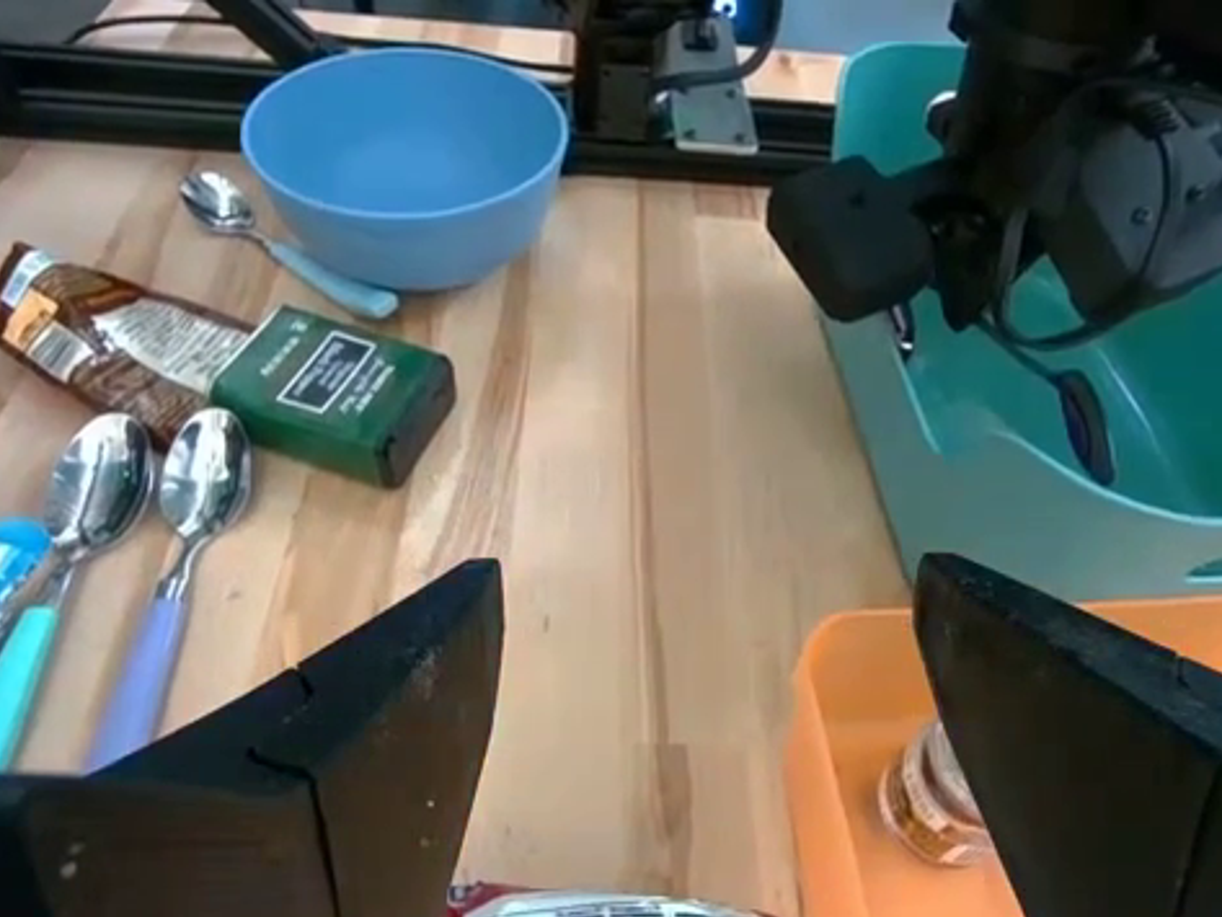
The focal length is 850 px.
Would turning the camera to the right make the blue bowl @ (404, 140) drift toward the edge of the frame?
Yes.
Suppose the picture is spun 180°: on which side of the small jar @ (926, 802) does the green packet @ (339, 396) land, left or right?
Right.
If the image were flipped so that up becomes down, which side of the small jar @ (926, 802) would the green packet @ (339, 396) be on, left or right?
Left.
Which of the small jar @ (926, 802) or the green packet @ (339, 396) sits with a smaller gap to the image's lower border?
The small jar.
